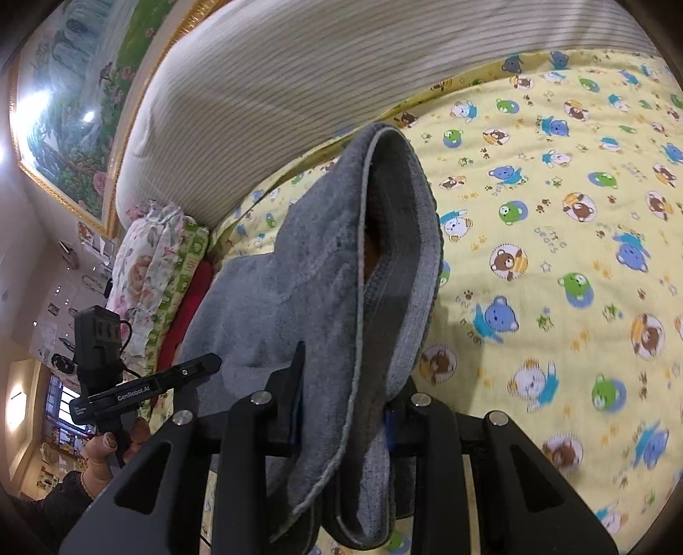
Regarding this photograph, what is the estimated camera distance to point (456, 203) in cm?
23.9

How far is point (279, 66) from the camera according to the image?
0.874ft

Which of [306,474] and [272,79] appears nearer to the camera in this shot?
[306,474]

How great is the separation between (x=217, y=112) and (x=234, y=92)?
0.047m

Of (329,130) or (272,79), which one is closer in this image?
(272,79)

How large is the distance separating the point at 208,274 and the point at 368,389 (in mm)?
615

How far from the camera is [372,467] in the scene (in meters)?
0.070

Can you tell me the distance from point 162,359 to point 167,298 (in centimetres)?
16.3

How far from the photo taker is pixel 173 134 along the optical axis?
34.8 cm

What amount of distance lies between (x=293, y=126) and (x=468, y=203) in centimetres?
28.6

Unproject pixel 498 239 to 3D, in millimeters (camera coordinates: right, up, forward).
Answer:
(137, 37, 193)

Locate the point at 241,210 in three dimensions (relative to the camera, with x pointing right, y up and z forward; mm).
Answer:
(-204, 147, 498)

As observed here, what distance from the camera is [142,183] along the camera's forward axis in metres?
0.463

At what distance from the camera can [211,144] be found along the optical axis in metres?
0.378

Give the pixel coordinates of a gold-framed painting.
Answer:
[73,98]

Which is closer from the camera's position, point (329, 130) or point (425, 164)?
point (425, 164)

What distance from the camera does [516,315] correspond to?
15.8 cm

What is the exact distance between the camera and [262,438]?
2.56 inches
